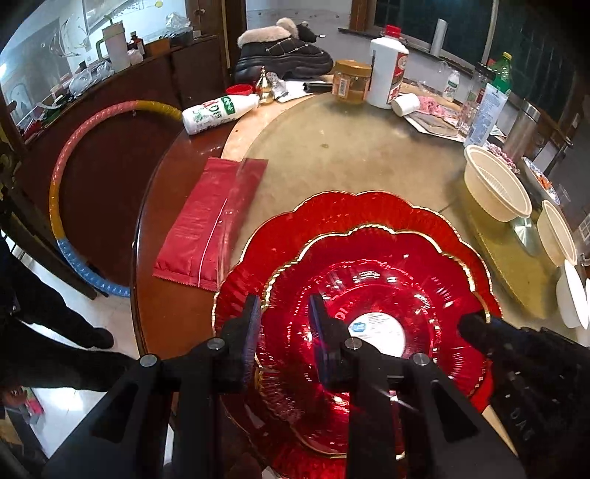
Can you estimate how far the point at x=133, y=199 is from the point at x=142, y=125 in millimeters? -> 349
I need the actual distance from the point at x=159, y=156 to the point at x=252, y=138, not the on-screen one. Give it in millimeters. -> 853
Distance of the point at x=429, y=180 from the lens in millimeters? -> 299
